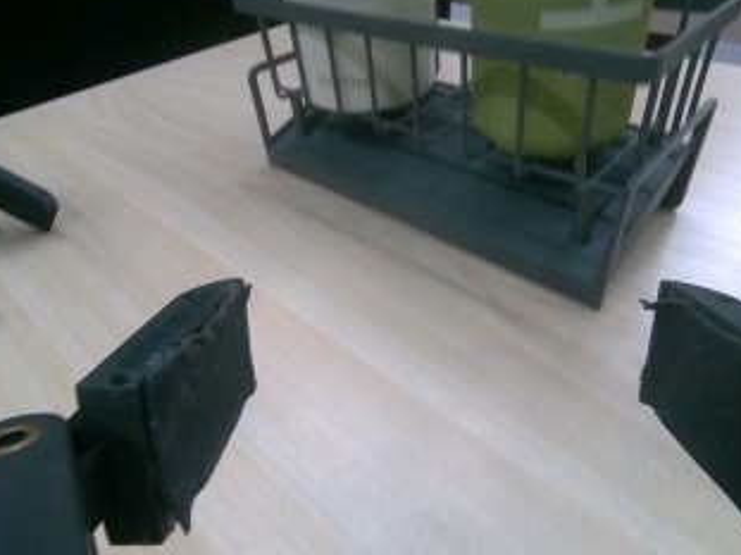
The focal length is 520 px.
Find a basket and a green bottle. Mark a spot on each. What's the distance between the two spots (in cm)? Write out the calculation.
Basket: pixel (549, 215), depth ≈ 23.9 cm
Green bottle: pixel (594, 13), depth ≈ 18.0 cm
Gap across the image ≈ 6.5 cm
Depth gap = 23.9 - 18.0 = 5.9 cm
Total distance = sqrt(gap across the image^2 + depth gap^2) = sqrt(6.5^2 + 5.9^2) = 8.8 cm
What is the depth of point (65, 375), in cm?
21.5
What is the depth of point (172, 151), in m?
0.371
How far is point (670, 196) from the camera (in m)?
0.264
